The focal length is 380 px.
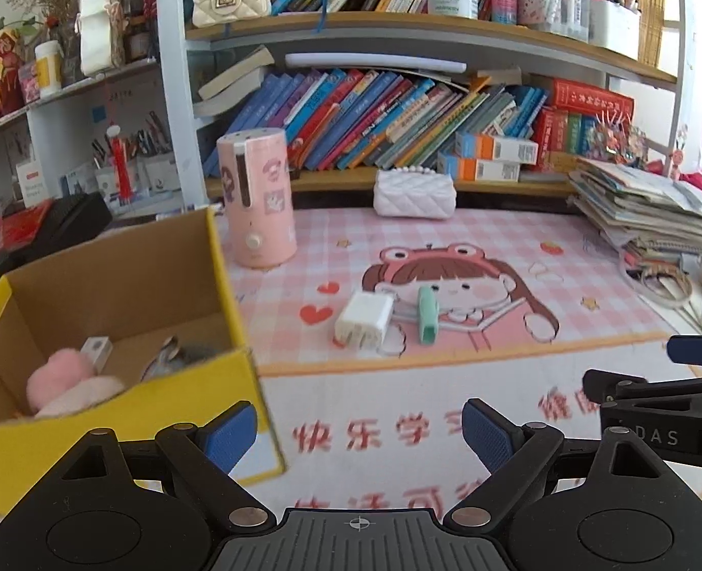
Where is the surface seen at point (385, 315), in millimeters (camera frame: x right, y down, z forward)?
(31, 27, 345)

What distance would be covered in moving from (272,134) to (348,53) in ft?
1.094

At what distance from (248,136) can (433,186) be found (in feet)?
0.932

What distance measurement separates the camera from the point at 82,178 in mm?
728

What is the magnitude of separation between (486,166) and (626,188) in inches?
10.22

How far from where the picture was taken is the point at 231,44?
0.579 metres

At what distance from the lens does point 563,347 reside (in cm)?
33.1

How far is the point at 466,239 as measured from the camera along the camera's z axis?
52.4cm

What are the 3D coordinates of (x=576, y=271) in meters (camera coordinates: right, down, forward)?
(0.305, -0.024, 0.451)

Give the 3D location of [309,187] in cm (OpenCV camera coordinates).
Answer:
(-7.2, -17.0, 64.1)

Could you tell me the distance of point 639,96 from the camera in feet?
2.241

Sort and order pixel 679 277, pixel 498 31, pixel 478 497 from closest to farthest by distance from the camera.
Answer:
pixel 478 497
pixel 679 277
pixel 498 31

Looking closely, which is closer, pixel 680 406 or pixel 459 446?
pixel 680 406

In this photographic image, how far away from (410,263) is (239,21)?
461mm

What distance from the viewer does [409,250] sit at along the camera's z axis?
0.497 metres

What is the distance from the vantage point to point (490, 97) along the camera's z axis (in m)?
0.608

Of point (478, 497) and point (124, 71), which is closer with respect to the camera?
point (478, 497)

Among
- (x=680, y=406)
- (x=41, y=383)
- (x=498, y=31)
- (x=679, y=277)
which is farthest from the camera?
(x=498, y=31)

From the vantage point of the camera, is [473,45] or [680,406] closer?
[680,406]

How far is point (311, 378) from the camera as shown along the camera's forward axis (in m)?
0.312

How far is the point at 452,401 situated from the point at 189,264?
0.273m

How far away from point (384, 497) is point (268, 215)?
0.331 meters

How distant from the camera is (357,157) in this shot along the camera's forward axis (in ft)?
2.212
